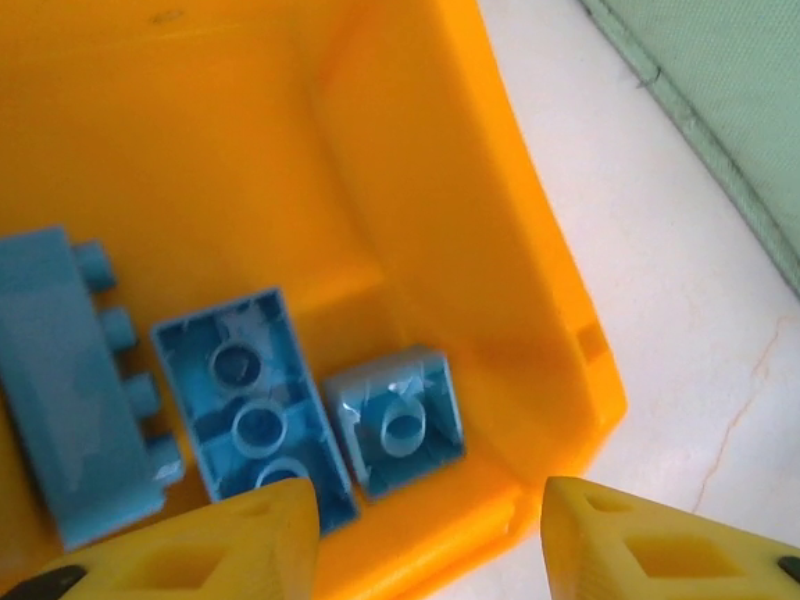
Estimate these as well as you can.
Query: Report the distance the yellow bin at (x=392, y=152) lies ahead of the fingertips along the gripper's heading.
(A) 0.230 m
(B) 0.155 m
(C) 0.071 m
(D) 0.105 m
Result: C
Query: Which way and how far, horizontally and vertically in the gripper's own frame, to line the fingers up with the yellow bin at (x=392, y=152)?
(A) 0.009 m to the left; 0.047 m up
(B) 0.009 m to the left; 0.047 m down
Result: A
